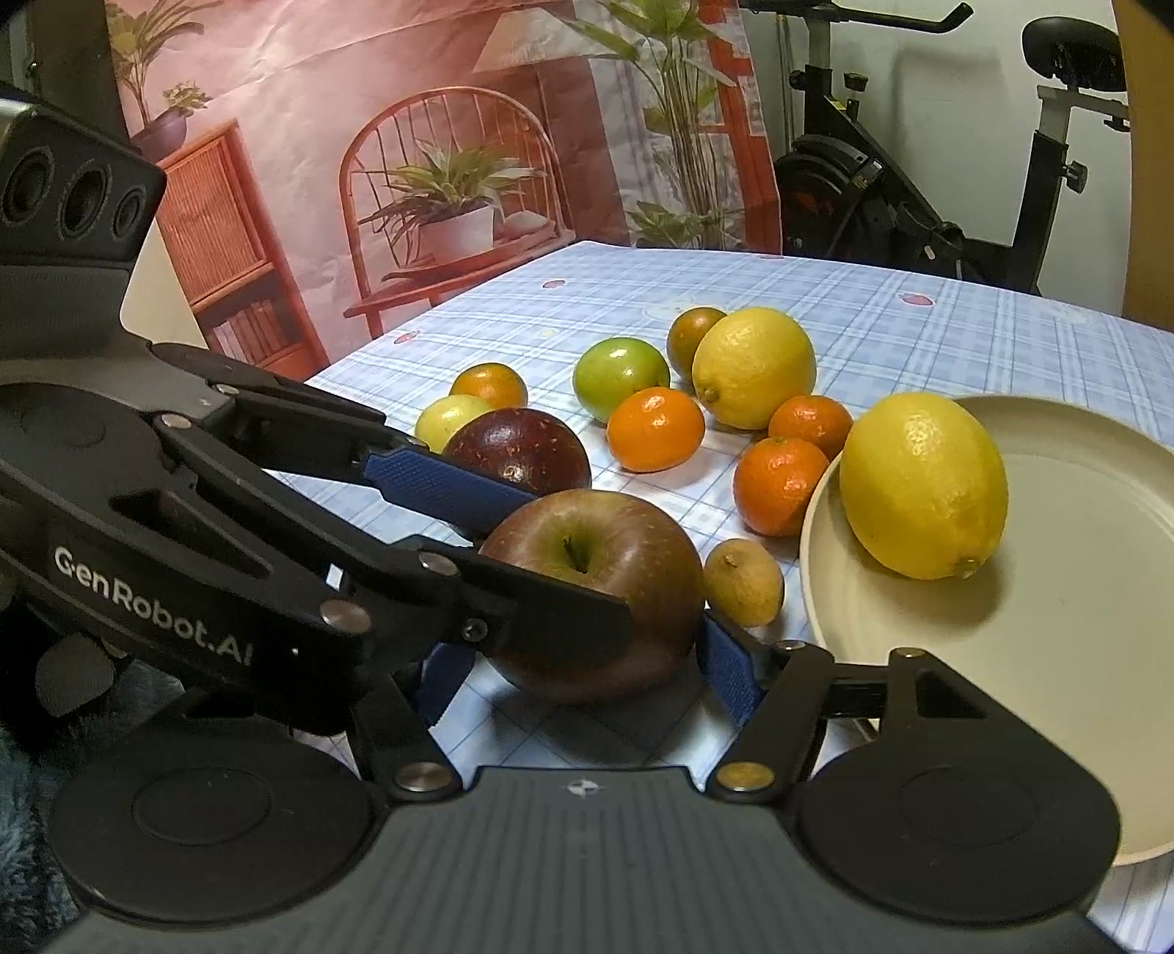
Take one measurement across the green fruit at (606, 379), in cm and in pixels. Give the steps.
True size ≈ 4.4 cm
Opposite edges: (578, 397), (656, 350)
Size in the image = √((656 − 578)² + (397 − 350)²) = 91 px
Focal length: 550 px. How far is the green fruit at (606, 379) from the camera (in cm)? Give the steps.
Depth = focal length × true size / size in the image = 550 × 4.4 / 91 = 26.6 cm
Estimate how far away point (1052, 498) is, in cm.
16.0
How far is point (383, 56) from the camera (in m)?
0.660
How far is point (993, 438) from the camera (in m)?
0.186
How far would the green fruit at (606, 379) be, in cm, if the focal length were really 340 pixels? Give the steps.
Depth = focal length × true size / size in the image = 340 × 4.4 / 91 = 16.4 cm
